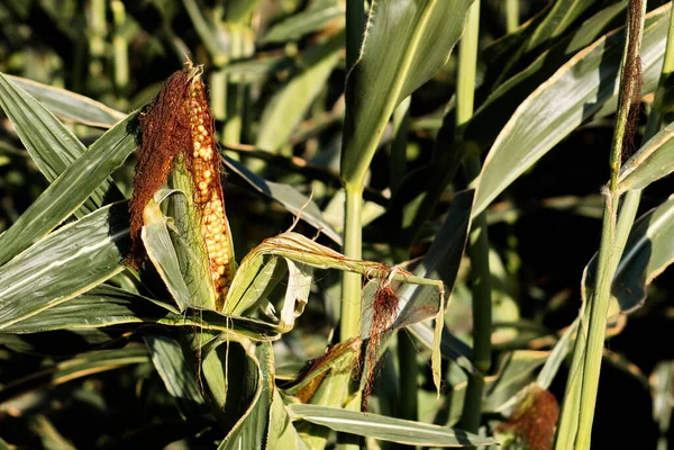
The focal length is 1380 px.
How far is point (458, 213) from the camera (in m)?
1.160
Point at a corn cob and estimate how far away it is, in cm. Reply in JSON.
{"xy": [200, 160], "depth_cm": 98.1}
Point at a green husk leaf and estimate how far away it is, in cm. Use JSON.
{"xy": [386, 426], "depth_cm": 108.4}
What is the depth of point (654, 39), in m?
1.154
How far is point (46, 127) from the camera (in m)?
1.029
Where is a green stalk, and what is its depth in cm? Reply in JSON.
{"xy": [354, 253], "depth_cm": 111.0}
